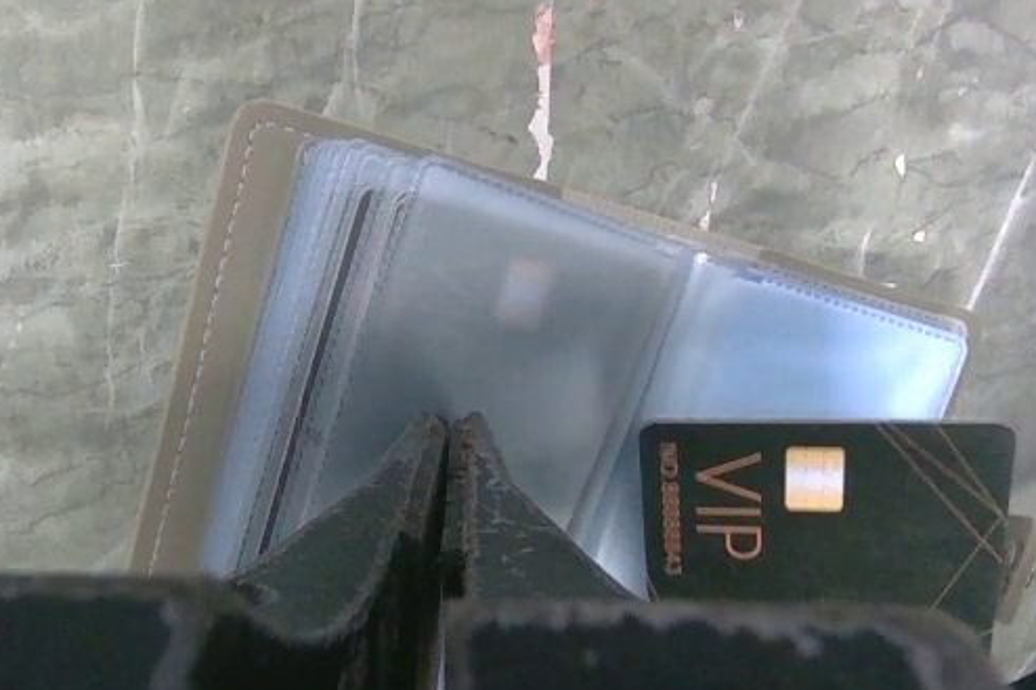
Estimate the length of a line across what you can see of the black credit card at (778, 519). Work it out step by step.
Physical size ≈ 5.4 cm
Edge pixels: (644, 515), (1007, 527)
Size in pixels = √((1007 − 644)² + (527 − 515)²) = 363 px
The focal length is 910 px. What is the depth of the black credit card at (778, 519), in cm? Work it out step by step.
Distance = focal length × physical size / size in pixels = 910 × 5.4 / 363 = 13.5 cm
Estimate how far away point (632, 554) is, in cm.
17.2
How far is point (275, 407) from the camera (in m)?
0.155
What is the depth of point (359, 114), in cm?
14.9
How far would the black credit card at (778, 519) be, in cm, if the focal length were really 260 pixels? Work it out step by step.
Distance = focal length × physical size / size in pixels = 260 × 5.4 / 363 = 3.9 cm
